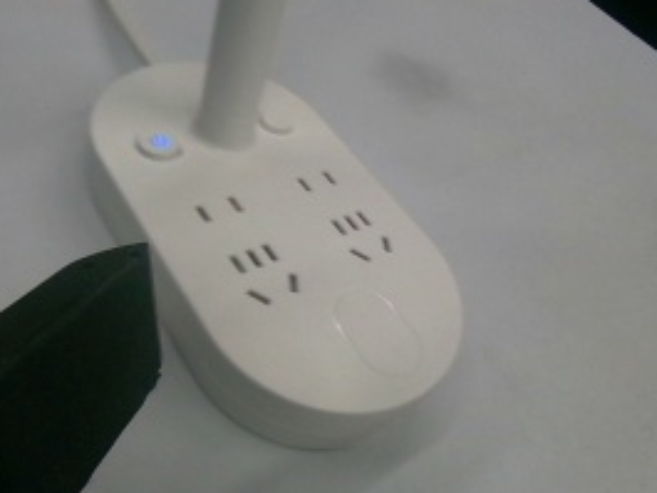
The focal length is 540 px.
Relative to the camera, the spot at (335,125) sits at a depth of 303mm.
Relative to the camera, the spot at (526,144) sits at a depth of 351mm.
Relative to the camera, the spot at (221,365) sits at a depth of 166mm.
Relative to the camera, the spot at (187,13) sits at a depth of 328mm.
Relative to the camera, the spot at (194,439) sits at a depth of 177mm.
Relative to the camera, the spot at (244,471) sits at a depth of 175mm.
